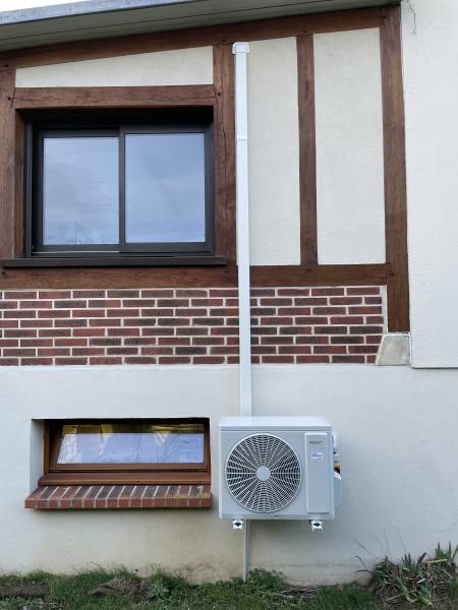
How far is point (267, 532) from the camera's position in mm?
3355

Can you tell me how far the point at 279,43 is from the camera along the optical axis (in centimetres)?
356

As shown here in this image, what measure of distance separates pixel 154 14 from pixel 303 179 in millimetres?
1533

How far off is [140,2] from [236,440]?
2.94 meters

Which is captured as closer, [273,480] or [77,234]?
[273,480]

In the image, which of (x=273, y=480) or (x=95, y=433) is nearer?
(x=273, y=480)

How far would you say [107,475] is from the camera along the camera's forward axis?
355 centimetres

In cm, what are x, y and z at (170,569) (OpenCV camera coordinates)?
(-40, 182, 336)

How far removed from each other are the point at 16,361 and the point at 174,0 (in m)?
2.70

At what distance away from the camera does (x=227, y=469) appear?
9.84 feet

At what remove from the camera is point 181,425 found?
3.59 m

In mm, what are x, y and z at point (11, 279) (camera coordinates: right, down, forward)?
(-1562, -187, 3518)

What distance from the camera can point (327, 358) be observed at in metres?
3.44

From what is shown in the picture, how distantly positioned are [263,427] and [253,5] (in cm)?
286

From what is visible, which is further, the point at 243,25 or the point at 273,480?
the point at 243,25

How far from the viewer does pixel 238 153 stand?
3.47 metres

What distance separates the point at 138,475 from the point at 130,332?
1037 mm

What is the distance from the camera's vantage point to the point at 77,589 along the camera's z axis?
10.5ft

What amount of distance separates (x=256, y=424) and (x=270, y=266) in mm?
1123

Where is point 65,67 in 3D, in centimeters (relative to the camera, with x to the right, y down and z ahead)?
(-121, -176, 362)

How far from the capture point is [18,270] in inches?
139
